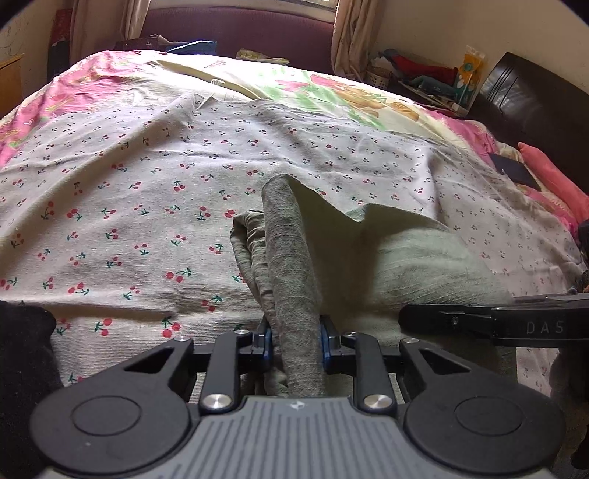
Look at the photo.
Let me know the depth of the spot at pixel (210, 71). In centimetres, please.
The camera is 60.8 centimetres from the spot at pixel (210, 71).

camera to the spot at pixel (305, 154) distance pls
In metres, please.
0.373 metres.

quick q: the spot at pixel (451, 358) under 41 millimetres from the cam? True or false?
False

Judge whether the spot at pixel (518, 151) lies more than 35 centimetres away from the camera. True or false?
True

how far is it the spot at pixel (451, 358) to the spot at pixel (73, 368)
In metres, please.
Straight line: 0.195 metres.

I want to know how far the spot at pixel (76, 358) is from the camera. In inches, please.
Around 4.7 inches.

